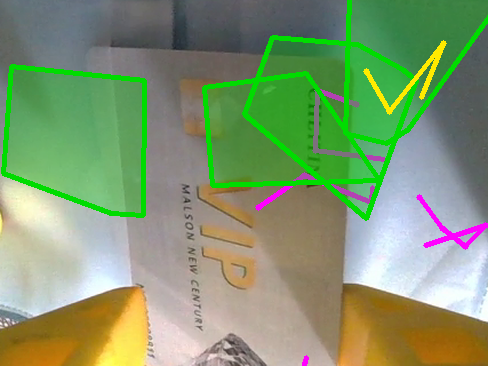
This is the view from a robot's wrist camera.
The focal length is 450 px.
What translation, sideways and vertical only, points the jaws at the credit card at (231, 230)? Pointing the fingers straight at the credit card at (231, 230) calls for a shift of 0.2 centimetres to the left and 1.8 centimetres up.
